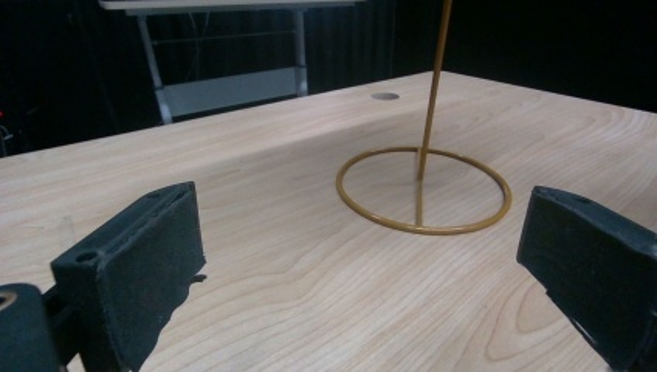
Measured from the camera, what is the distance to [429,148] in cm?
39.9

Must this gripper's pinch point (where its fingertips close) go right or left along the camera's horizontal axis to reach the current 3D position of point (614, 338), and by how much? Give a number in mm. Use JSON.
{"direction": "right", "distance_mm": 46}

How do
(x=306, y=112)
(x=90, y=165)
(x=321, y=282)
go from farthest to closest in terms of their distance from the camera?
(x=306, y=112) → (x=90, y=165) → (x=321, y=282)

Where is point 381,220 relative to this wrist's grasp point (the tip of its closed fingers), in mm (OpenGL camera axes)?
(33, -20, -157)

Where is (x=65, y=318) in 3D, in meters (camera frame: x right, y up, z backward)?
(-0.043, -0.022, -0.054)

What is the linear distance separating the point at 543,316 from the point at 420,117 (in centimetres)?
35.1

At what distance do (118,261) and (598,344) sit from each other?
0.313 feet

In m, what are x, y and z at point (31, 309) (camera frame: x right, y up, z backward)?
(-0.046, -0.019, -0.051)

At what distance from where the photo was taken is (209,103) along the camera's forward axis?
5.659 ft

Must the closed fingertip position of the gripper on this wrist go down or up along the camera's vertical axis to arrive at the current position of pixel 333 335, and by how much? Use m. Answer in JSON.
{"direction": "down", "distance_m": 0.074}

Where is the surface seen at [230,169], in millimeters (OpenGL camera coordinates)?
(-105, 18, -359)

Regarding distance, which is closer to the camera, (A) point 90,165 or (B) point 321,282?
(B) point 321,282

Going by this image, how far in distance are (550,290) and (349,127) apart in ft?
1.294

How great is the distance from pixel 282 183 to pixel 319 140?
0.378ft

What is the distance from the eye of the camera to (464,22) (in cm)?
141.8

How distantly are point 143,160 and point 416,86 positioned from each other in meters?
0.498

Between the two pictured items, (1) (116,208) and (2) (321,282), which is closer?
(2) (321,282)

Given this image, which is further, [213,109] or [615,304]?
[213,109]

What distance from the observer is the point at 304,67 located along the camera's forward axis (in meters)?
1.841

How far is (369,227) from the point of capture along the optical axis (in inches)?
10.54

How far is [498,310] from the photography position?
0.641 feet

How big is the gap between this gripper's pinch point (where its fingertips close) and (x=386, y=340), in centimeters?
10.4

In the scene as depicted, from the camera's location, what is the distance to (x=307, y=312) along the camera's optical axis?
19.8 cm

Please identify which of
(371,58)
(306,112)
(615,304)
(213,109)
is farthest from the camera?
(371,58)

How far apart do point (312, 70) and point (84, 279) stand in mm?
2493

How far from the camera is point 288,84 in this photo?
1917 mm

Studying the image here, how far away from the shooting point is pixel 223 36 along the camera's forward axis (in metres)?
1.784
